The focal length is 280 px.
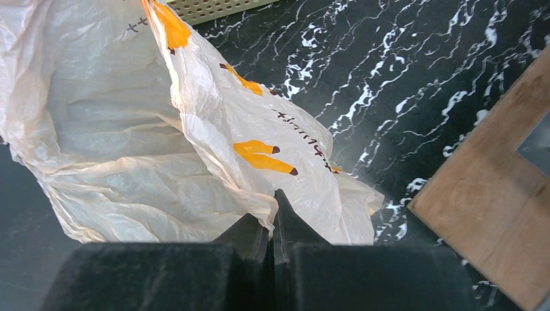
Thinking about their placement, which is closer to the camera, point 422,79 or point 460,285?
point 460,285

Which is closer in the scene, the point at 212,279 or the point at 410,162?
the point at 212,279

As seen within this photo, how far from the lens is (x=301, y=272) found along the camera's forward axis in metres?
0.03

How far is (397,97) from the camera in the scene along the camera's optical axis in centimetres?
44.7

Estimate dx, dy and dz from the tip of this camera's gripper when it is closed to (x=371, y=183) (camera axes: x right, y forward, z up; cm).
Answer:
(15.1, 28.7, -2.0)

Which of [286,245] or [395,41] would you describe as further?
[395,41]

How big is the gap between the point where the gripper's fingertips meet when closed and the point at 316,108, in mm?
324

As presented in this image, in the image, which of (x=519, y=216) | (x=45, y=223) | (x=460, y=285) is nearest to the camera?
(x=460, y=285)

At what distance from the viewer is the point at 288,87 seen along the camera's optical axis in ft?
1.49

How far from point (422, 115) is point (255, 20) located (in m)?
0.31

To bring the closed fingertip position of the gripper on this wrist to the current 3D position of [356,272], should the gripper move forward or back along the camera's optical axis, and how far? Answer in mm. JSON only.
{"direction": "back", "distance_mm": 117}

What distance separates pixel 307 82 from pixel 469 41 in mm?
271

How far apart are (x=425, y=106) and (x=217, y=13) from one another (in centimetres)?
36.9

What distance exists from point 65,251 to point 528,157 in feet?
2.40

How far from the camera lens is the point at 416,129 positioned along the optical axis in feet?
1.45

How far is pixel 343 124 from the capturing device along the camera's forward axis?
1.465 ft

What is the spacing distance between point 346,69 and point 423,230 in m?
0.28

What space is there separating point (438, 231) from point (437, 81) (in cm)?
23.4

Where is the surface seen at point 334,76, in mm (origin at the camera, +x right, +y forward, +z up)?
(95, 454, 133)

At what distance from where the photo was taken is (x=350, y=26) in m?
0.46

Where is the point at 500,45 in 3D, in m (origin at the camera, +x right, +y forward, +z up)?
(0.362, 0.447, 0.182)

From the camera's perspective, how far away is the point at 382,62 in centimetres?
45.3

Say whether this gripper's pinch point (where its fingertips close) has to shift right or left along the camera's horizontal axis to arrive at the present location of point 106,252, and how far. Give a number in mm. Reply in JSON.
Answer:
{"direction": "left", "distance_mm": 19}

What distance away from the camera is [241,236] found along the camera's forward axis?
0.08 meters

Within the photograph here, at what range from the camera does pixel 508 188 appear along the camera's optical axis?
41.5 cm

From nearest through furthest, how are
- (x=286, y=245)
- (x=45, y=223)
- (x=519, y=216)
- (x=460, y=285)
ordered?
1. (x=460, y=285)
2. (x=286, y=245)
3. (x=519, y=216)
4. (x=45, y=223)

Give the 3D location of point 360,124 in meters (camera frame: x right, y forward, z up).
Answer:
(0.134, 0.445, 0.053)
